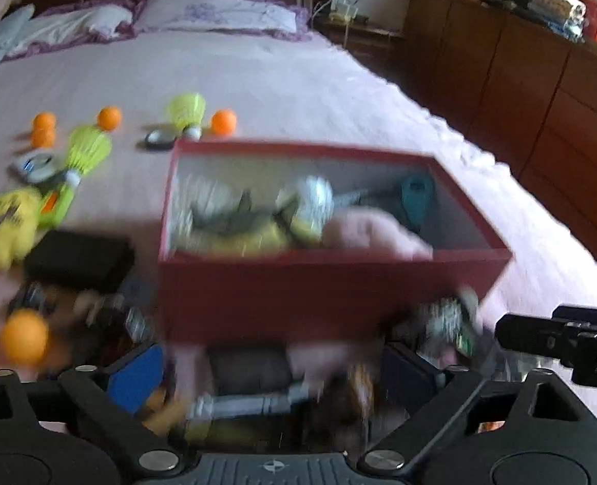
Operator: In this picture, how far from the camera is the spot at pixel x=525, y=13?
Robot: 1263 mm
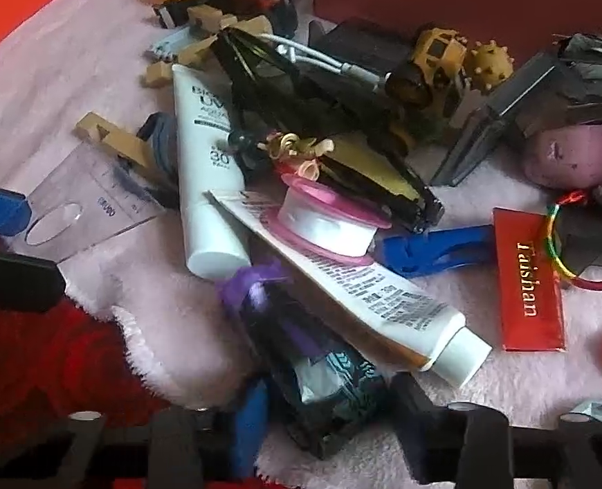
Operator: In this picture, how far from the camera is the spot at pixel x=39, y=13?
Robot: 399 mm
